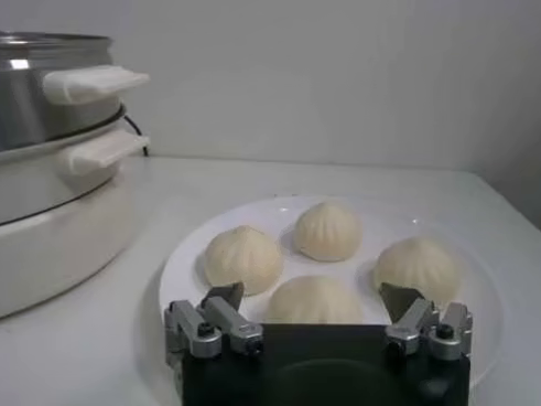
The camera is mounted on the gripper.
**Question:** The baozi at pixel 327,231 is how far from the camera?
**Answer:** Approximately 38.0 cm.

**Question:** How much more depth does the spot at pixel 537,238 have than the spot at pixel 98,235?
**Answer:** About 8.7 cm further away.

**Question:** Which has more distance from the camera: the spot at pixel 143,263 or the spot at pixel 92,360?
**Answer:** I'd go with the spot at pixel 143,263.

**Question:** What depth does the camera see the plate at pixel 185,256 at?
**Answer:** That's 36.7 cm.

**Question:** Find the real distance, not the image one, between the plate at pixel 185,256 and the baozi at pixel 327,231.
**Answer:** 14.8 cm

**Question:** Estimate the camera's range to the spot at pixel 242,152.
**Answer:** 68.3 cm.

